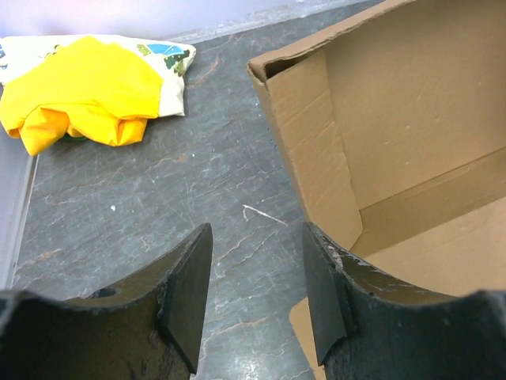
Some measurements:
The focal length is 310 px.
* **fingertip-to-box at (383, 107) lateral offset:** Right by 4 in.
* **the box along-axis distance ahead of gripper:** 5 in.
